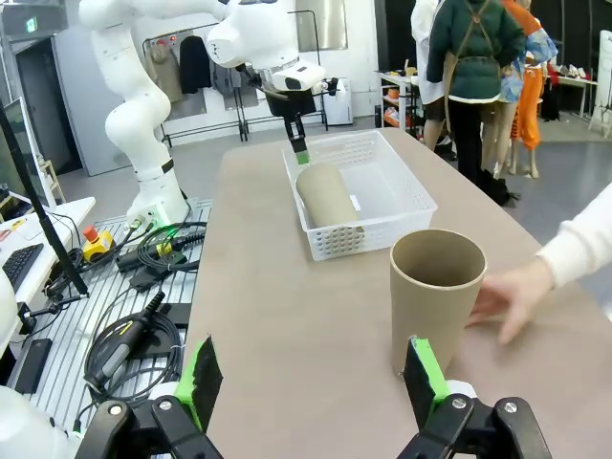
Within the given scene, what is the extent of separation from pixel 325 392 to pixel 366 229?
25.0 centimetres

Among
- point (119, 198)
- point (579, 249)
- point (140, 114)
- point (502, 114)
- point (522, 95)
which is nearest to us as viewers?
point (579, 249)

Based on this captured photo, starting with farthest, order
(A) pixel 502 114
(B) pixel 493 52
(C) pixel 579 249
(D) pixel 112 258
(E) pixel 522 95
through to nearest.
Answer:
(E) pixel 522 95, (A) pixel 502 114, (B) pixel 493 52, (D) pixel 112 258, (C) pixel 579 249

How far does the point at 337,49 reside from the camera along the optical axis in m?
3.592

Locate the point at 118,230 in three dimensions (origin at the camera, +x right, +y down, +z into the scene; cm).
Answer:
(-59.6, -3.5, 98.6)

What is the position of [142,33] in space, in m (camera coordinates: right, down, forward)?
(-1.825, -2.299, 3.049)

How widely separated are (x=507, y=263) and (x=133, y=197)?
10.288ft

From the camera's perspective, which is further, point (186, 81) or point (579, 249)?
point (186, 81)

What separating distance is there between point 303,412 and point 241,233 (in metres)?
0.382

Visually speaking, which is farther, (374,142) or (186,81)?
(186,81)

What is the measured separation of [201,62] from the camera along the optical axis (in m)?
3.340

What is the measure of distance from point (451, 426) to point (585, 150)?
174.35 inches

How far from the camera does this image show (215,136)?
12.925 feet

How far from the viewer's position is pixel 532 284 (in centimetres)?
34.2

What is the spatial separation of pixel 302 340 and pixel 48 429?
34.1 cm

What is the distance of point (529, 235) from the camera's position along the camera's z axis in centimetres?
54.3

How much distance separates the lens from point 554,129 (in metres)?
3.546

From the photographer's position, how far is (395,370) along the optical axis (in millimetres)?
372

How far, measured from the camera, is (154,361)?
1.917ft

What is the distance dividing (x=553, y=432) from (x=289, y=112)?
632mm

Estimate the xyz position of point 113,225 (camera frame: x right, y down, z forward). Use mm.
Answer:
(-641, -55, 1028)

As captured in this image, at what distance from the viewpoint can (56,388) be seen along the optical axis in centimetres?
52.0

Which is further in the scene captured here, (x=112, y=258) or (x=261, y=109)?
(x=261, y=109)
